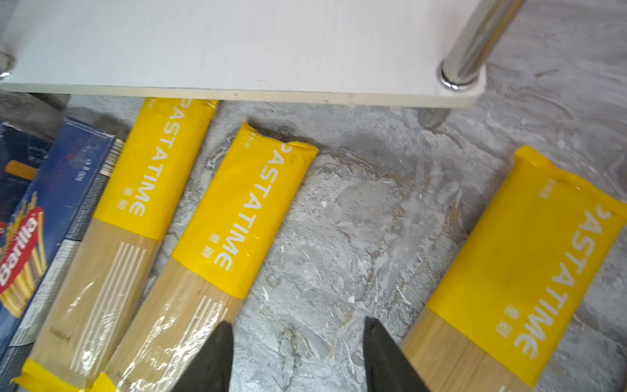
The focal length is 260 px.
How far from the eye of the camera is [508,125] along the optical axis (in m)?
0.27

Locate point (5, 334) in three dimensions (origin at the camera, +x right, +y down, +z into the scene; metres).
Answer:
(-0.290, 0.122, 0.234)

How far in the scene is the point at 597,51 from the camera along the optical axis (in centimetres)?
28.2

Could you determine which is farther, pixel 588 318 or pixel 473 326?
pixel 588 318

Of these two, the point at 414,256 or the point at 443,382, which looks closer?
the point at 443,382

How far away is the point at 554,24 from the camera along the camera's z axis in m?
0.29

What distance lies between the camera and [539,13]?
297 millimetres

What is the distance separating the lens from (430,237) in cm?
25.7

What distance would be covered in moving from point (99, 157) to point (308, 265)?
0.793 ft

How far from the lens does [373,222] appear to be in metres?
0.26

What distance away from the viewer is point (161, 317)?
234 millimetres

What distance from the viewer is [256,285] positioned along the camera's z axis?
25.9cm

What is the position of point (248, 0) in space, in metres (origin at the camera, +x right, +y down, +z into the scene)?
(-0.065, -0.183, 0.254)

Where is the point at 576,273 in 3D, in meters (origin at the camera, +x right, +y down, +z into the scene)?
(0.196, 0.054, 0.213)

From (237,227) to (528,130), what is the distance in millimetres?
297

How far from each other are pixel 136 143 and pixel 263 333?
225mm

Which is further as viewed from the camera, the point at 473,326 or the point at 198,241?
the point at 198,241

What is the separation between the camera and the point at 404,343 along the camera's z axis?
0.750 feet

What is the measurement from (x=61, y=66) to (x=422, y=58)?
358 mm

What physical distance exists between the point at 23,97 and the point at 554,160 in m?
0.64

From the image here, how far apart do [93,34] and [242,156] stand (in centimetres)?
20.4
